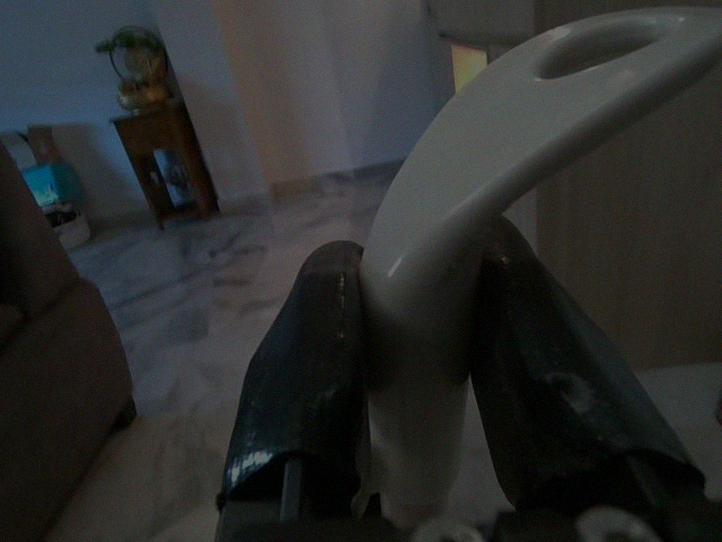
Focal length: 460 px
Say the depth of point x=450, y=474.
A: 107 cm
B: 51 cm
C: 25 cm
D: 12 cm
D
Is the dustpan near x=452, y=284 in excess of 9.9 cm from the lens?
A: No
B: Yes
A
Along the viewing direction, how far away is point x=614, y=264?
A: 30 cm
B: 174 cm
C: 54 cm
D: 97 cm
D
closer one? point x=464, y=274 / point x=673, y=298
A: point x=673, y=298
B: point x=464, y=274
B
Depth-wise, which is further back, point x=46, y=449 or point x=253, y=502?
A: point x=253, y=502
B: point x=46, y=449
B
